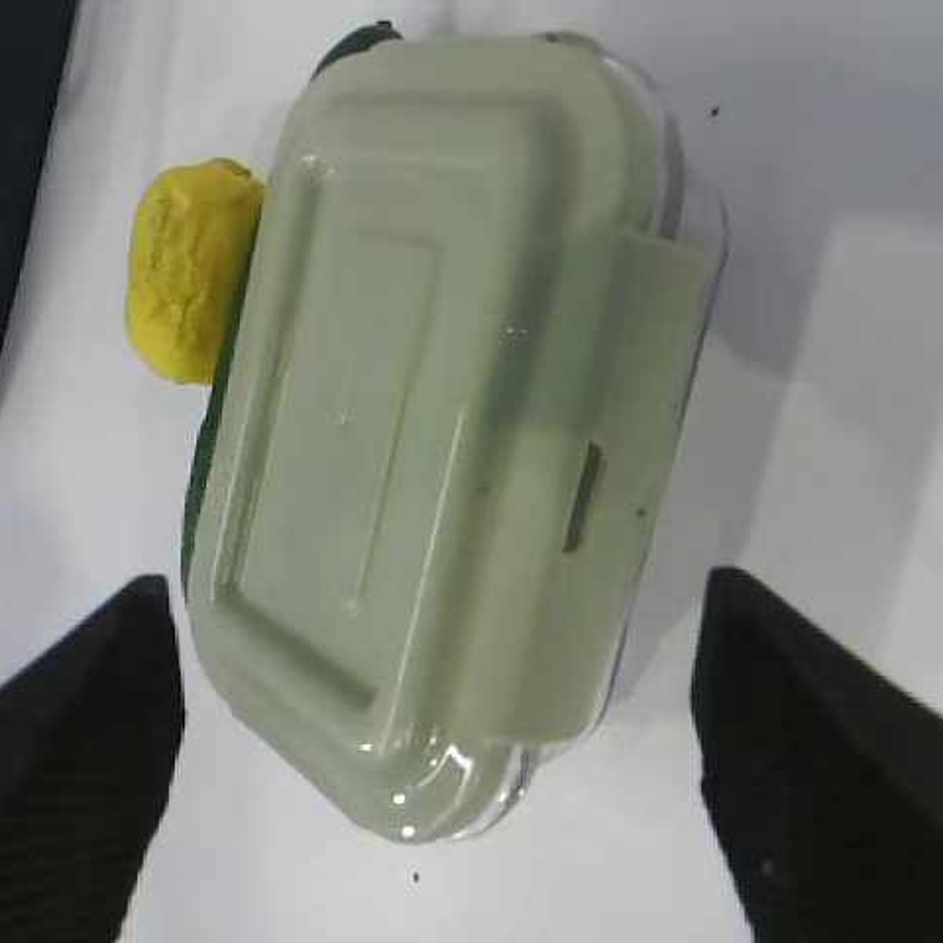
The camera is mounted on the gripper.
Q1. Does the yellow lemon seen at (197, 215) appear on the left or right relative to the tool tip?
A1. left

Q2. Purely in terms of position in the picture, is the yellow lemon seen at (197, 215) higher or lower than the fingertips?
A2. higher

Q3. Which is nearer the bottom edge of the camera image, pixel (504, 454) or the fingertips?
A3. the fingertips

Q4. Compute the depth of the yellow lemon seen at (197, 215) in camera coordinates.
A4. 28.0 cm

